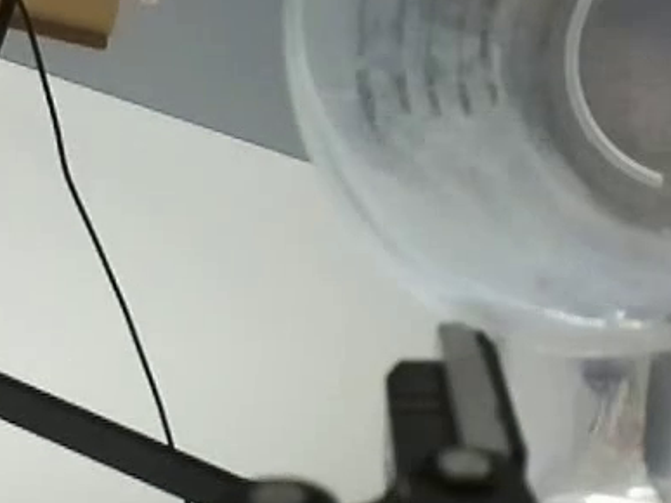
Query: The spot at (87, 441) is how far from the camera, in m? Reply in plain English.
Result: From where the picture was taken, the spot at (87, 441) is about 0.859 meters away.
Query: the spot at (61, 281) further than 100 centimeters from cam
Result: Yes.
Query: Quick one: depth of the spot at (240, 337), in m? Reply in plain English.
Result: Looking through the camera, the spot at (240, 337) is about 2.648 meters away.
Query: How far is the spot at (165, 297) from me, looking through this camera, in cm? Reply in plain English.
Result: The spot at (165, 297) lies at roughly 256.4 centimeters from the camera.
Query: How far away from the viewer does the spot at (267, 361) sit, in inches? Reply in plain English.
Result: The z-distance from the camera to the spot at (267, 361) is 106.0 inches.
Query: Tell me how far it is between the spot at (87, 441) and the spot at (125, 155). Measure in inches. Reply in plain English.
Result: Going straight from the spot at (87, 441) to the spot at (125, 155) covers 62.8 inches.
